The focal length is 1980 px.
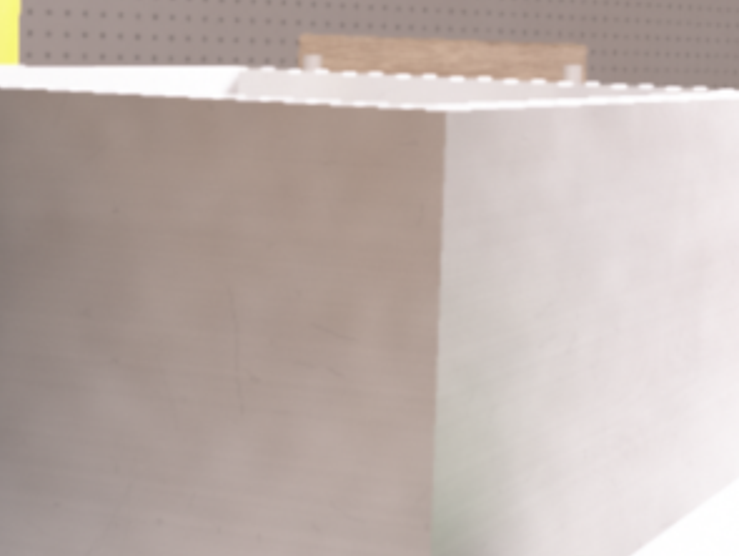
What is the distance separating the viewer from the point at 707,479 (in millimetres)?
824

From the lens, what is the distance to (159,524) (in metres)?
0.60

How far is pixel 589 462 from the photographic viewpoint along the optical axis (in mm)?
685

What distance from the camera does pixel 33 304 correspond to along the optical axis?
61.7 cm

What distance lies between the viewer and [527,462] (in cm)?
63.0

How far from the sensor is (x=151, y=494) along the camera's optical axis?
604 mm

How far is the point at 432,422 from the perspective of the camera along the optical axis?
0.56m

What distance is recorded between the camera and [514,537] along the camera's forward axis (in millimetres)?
625

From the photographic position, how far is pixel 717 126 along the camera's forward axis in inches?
31.41

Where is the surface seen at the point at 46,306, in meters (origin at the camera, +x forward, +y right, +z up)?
(0.615, -0.099, -0.009)

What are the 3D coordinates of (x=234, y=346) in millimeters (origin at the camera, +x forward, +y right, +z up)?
(587, -40, -20)
